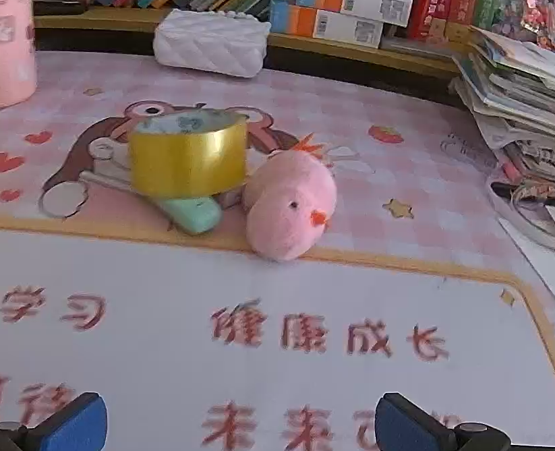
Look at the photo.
is the surface at <516, 44> more distant from the lens than the surface at <286, 311>
Answer:
Yes.
Estimate how far the gold tape roll at pixel <187, 158> lies from the surface at <520, 336> in the physical scene. Report lengths in cm.
Answer:
24.8 centimetres.
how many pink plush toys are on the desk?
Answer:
there is one pink plush toy.
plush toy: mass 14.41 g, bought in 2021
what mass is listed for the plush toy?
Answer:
14.41 g
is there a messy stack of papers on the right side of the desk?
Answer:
yes, there's a stack of papers piled up on the right.
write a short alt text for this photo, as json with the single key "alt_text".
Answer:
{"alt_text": "a pink plush toy and a gold roll on a desk mat printed with red chinese characters"}
